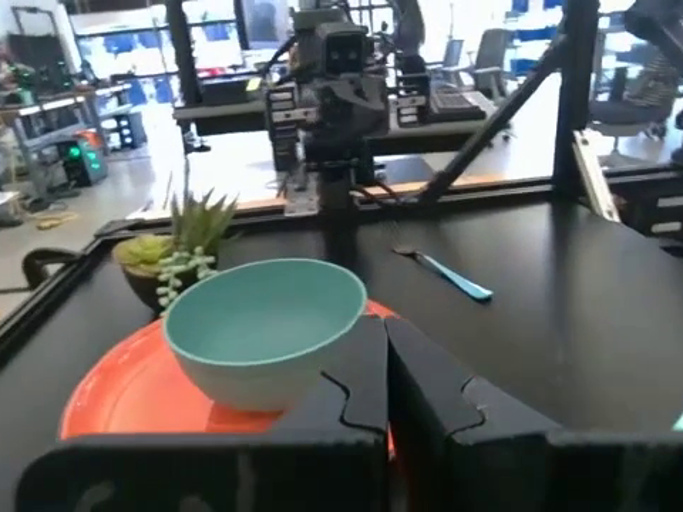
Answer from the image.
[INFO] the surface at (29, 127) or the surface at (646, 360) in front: The surface at (646, 360)
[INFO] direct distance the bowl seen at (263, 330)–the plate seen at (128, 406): 0.117 meters
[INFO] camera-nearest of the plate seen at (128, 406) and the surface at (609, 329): The plate seen at (128, 406)
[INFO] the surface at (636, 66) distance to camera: 3.043 meters
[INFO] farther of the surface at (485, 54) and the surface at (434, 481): The surface at (485, 54)
